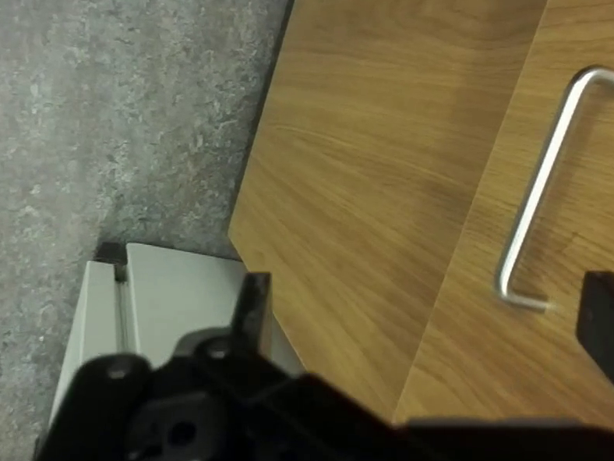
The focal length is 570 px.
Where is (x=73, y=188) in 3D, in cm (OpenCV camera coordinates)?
(-38.5, -7.0, 94.7)

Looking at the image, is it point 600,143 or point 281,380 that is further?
point 600,143

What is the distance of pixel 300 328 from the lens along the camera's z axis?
561 mm

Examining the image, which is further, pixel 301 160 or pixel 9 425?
pixel 9 425

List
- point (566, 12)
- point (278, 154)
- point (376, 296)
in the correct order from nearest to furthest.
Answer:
point (566, 12) < point (376, 296) < point (278, 154)

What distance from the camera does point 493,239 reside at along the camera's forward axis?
0.305m

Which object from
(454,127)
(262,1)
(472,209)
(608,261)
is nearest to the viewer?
(608,261)

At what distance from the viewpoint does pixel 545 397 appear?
25.3cm

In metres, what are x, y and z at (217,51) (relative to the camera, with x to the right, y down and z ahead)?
(-0.149, -0.298, 0.944)

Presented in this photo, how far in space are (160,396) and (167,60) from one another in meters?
0.895

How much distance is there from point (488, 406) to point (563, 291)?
0.235ft

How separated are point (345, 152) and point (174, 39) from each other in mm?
509

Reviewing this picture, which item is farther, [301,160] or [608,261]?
[301,160]

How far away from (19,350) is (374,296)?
0.809 metres

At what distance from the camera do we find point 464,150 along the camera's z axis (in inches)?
14.23

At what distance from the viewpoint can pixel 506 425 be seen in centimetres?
9.7

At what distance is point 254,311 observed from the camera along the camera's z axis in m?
0.133

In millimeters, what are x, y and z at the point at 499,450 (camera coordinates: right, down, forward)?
(30, 35, 90)

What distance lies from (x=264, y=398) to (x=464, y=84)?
1.079 feet

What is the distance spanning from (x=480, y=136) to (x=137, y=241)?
0.778 meters

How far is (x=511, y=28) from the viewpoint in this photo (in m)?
0.340

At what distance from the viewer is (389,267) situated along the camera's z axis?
0.424 metres

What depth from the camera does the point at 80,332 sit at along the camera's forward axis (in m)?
0.674
